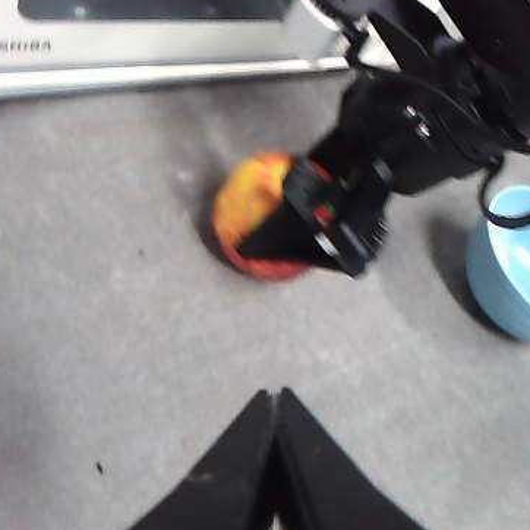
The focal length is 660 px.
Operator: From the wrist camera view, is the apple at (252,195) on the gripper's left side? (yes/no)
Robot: Yes.
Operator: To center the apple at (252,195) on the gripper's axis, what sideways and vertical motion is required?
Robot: 14 mm to the left and 32 mm down.
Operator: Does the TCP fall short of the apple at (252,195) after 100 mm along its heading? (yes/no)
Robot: Yes.
